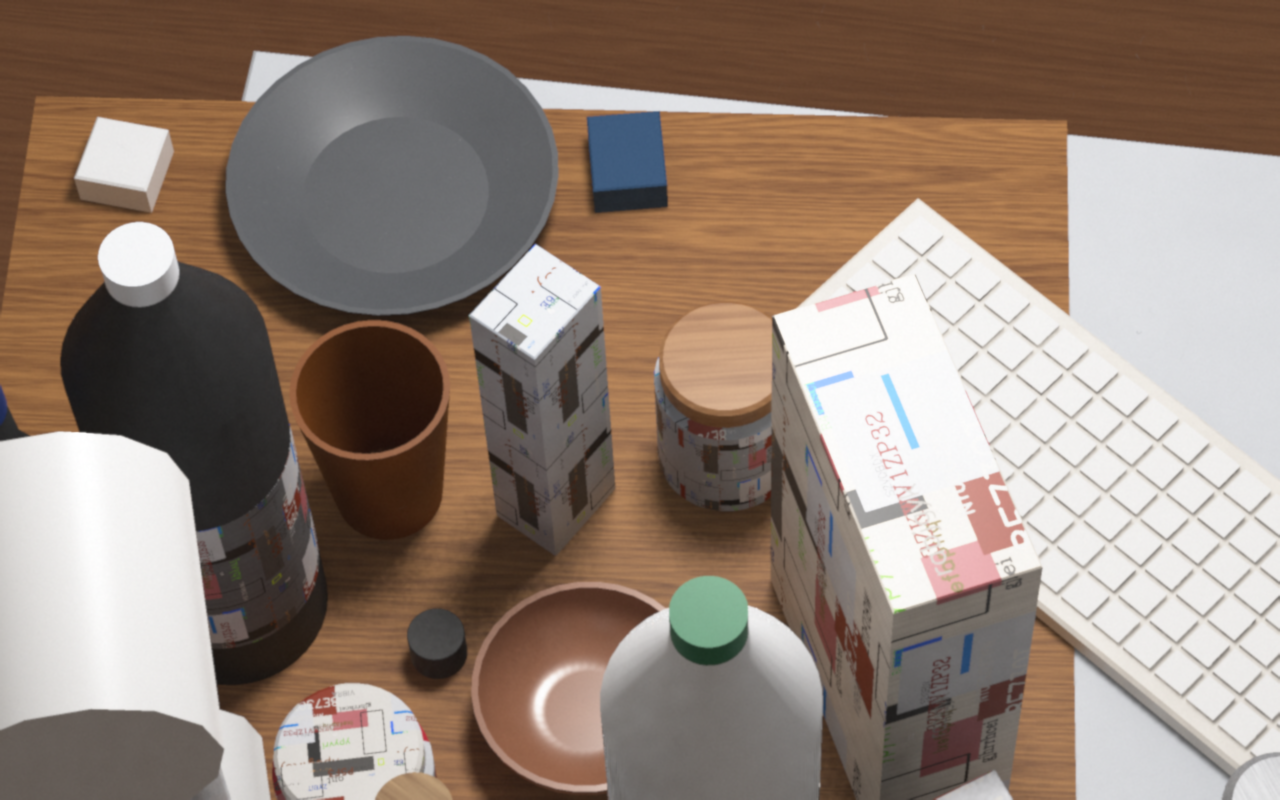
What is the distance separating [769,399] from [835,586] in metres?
0.14

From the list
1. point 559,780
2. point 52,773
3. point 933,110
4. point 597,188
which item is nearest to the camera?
point 52,773

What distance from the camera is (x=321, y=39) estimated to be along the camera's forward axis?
8.523 feet

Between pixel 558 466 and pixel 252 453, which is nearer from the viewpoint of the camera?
pixel 252 453

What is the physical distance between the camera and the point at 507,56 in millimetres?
2585

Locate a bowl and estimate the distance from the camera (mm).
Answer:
(554,681), 1651 mm

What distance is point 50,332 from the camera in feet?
5.77

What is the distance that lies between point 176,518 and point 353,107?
603 mm

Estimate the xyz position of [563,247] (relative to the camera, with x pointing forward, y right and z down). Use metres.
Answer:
(1.775, -0.038, -0.077)

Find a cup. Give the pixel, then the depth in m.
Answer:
[376,412], 1.692 m

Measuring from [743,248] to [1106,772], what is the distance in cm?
33.0

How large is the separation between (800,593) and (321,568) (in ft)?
0.75

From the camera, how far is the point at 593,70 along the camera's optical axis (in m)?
2.58

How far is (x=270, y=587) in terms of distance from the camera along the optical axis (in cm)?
159.3

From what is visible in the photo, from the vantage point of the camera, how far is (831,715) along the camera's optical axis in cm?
162.0

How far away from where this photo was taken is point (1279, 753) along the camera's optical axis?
1.49m

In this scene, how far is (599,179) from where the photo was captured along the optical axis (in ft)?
5.80

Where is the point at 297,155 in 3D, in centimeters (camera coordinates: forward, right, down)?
(179.8, -17.4, -12.4)

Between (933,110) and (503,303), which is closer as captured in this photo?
(503,303)
